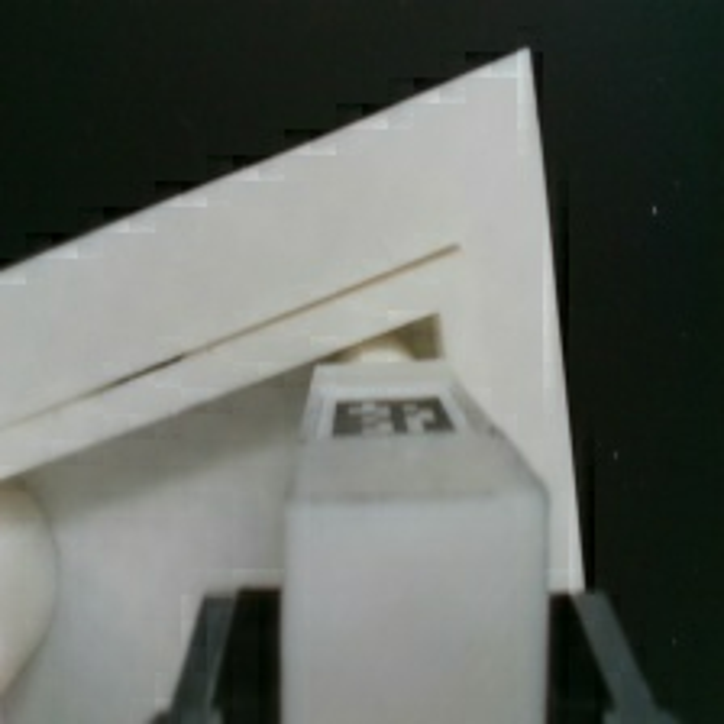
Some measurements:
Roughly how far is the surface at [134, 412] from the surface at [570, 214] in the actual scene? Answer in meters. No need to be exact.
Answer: Roughly 0.12m.
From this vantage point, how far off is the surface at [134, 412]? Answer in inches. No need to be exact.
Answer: Its depth is about 5in.
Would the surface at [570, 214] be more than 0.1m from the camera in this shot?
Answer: yep
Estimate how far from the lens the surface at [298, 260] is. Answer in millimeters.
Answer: Roughly 120mm.
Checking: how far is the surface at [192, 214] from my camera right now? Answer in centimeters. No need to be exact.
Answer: The camera is 12cm from the surface at [192, 214].
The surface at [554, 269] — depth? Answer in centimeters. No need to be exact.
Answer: Approximately 15cm.
